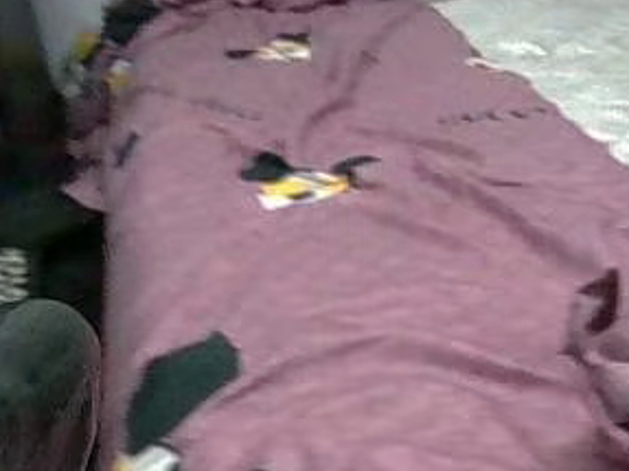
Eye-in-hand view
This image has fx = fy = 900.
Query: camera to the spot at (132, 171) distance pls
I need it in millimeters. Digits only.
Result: 927
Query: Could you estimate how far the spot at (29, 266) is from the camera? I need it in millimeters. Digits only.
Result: 1098
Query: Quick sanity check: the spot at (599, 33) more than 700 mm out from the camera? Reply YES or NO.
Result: YES
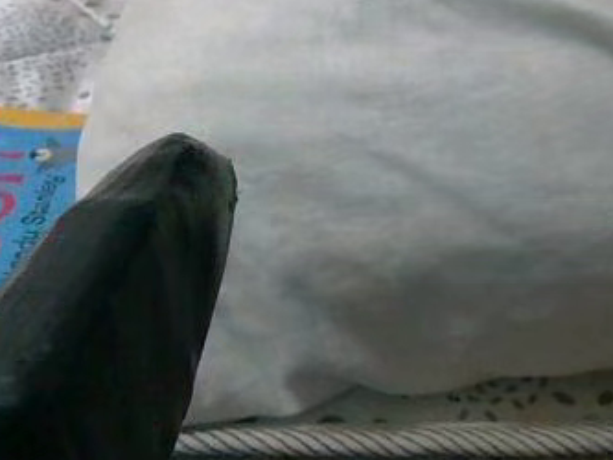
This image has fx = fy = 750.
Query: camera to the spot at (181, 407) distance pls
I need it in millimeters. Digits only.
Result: 89
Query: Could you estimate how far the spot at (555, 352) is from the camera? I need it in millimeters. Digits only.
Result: 247
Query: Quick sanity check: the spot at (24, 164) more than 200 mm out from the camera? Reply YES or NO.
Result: YES
